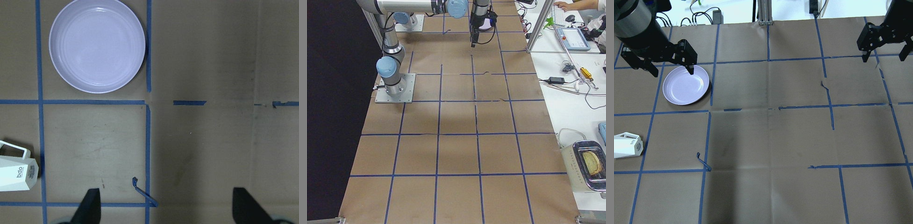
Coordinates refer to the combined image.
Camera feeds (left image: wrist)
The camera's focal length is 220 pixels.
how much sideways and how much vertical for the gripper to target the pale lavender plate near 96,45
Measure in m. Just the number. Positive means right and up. -0.129, +0.170
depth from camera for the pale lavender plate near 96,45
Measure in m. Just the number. 0.467
